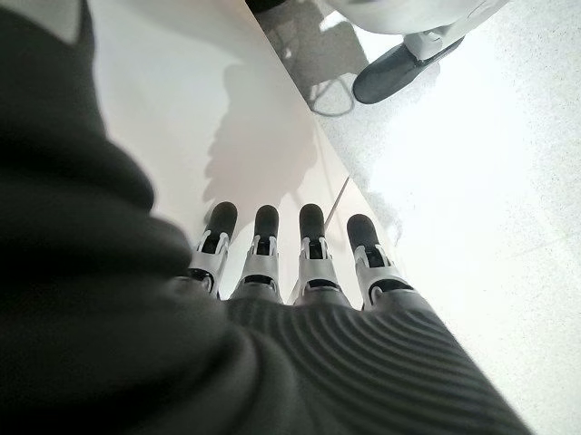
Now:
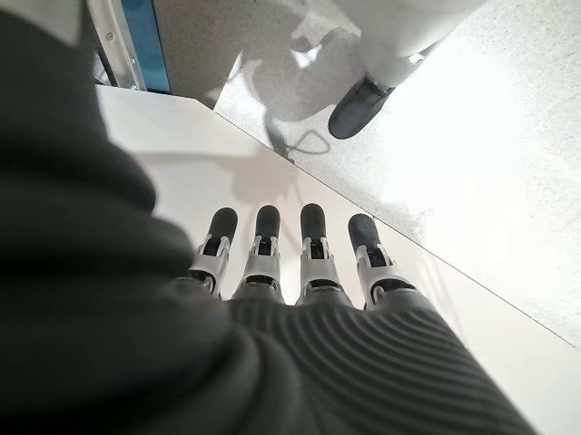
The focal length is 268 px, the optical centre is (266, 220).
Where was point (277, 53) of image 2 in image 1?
out of view
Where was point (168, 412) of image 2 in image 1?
on the gripper
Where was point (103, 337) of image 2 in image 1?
on the gripper
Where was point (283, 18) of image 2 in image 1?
out of view
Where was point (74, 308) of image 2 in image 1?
on the gripper
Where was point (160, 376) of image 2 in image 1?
on the gripper
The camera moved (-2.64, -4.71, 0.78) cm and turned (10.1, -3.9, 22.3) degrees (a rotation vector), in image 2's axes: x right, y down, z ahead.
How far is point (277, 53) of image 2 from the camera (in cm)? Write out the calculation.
Same point in image 1: out of view, so can't triangulate
Depth by eye ≈ 50.3 cm
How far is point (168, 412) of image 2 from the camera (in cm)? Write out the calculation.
Same point in image 1: it moves with the camera, so can't triangulate
Depth by eye ≈ 4.5 cm
